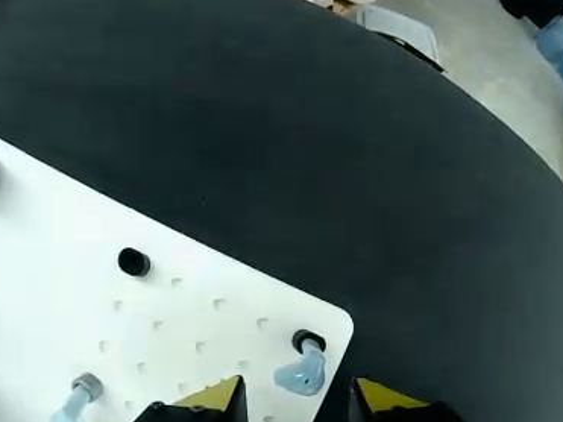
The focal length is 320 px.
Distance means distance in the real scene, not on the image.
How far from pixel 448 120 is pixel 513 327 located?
14.7 centimetres

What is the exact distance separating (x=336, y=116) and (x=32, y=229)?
167mm

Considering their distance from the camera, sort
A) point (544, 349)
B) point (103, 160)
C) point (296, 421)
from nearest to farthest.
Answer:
1. point (296, 421)
2. point (103, 160)
3. point (544, 349)

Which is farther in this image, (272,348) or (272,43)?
(272,43)

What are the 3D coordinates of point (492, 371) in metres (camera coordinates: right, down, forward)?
(0.135, 0.098, 0.153)

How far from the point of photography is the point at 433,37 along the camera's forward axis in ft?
4.111

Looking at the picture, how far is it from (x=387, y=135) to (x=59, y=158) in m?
0.180

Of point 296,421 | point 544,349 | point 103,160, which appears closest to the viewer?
point 296,421

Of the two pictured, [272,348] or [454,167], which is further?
[454,167]

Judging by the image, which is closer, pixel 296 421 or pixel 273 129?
pixel 296 421

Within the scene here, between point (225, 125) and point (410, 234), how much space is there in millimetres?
112

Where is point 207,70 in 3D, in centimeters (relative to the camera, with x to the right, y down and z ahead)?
(-4.2, -8.0, 16.4)

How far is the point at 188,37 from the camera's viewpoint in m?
0.169

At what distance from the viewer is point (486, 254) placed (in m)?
0.170

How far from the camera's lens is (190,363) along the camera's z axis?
0.119 m

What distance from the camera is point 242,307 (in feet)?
0.424

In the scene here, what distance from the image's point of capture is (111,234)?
0.126m

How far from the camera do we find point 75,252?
0.121 meters

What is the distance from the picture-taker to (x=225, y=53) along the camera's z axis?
0.555 feet

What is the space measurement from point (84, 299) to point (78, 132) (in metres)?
0.088

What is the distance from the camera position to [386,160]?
0.170m

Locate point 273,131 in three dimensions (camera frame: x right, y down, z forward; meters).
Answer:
(-0.004, -0.041, 0.162)

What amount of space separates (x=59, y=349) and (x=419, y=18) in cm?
181.5
